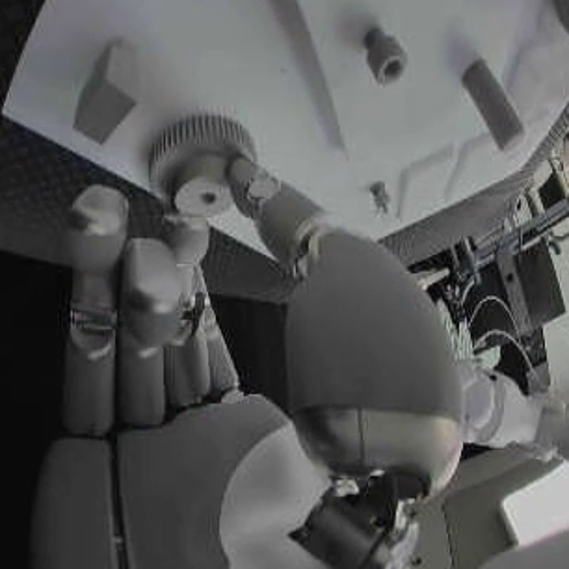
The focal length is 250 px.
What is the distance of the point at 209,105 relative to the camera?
0.096 meters

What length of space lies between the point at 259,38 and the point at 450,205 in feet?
1.191

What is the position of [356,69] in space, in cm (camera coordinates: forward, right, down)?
(8.5, 3.2, -6.8)

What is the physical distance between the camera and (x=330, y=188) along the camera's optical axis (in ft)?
0.635

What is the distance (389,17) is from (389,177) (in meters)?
0.145

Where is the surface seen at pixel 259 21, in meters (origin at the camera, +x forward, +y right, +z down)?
(0.071, -0.006, -0.077)

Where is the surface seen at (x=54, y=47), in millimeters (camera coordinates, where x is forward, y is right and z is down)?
(45, -78, -65)

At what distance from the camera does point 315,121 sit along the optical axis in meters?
0.125

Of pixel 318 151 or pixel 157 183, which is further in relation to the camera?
pixel 318 151

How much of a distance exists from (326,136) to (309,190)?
0.168 ft

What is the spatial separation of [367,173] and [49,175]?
0.220 metres

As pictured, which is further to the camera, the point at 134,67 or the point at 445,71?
the point at 445,71

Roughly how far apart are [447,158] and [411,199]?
0.206 ft

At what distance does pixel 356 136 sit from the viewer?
0.409ft

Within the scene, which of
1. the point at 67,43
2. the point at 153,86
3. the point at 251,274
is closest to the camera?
the point at 67,43

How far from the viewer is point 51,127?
0.225ft

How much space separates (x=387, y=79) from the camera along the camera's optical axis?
0.075m

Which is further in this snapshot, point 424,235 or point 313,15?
point 424,235

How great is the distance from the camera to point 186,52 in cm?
7.2

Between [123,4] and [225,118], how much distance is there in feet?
0.207

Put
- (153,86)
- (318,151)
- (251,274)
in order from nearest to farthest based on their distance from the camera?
(153,86)
(318,151)
(251,274)

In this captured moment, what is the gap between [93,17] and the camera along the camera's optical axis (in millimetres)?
46

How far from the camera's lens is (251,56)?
0.082 meters
